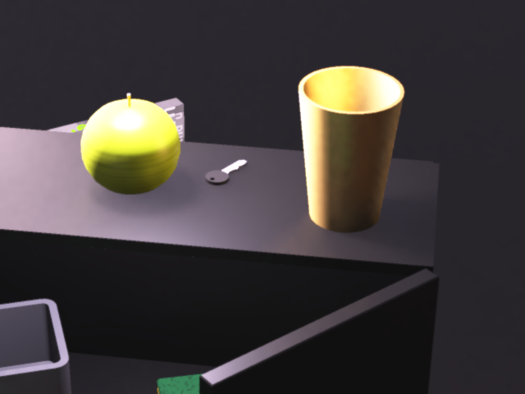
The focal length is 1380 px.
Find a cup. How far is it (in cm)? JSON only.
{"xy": [348, 144], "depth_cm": 98.8}
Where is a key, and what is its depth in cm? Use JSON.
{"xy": [223, 174], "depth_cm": 110.3}
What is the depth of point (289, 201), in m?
1.075
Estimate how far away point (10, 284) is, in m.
1.252
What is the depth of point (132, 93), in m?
4.641
